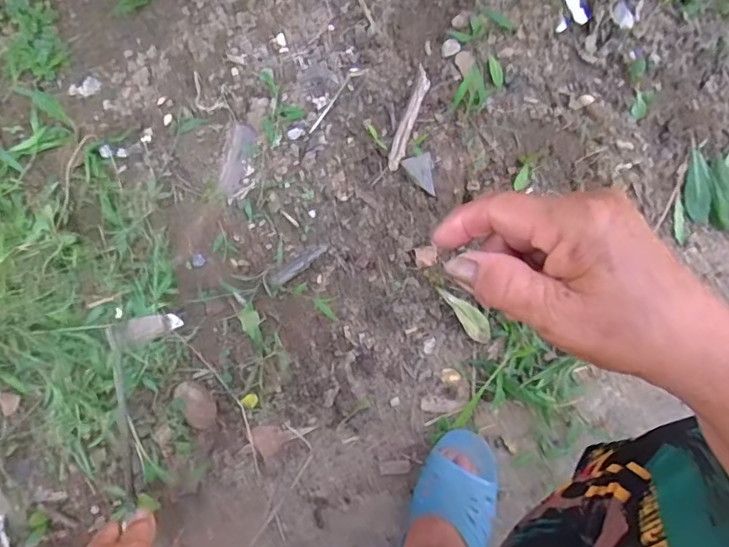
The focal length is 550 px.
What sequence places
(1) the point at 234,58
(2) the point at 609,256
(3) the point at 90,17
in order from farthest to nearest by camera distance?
(3) the point at 90,17 > (1) the point at 234,58 > (2) the point at 609,256

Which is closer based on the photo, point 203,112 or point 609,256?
point 609,256

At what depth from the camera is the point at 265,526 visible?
0.622 meters

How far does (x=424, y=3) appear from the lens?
71.9cm

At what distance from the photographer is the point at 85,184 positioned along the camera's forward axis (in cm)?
67.6

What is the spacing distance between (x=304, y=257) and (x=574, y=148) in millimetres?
397

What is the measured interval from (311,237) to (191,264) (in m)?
0.146

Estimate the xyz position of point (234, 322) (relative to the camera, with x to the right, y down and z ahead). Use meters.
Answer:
(-0.154, 0.058, 0.646)

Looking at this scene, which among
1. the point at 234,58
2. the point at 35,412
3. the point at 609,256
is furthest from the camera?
the point at 234,58

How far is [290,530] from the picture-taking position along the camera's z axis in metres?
0.622

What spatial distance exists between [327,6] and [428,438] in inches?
21.55

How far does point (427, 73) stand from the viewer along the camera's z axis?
675 millimetres

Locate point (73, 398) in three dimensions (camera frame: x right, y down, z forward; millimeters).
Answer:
(-298, 128, 557)

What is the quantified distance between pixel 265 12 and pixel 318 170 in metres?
0.201

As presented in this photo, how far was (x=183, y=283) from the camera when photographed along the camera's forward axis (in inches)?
25.14

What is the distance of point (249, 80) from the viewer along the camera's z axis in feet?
2.174

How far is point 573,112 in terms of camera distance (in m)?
0.755

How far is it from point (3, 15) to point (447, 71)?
0.641 meters

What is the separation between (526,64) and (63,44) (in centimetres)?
63.0

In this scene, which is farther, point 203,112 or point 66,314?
point 203,112

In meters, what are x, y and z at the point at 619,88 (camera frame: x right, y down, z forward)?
(0.348, -0.253, 0.776)

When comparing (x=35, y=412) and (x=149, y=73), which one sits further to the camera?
(x=149, y=73)

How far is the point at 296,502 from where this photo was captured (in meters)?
0.634
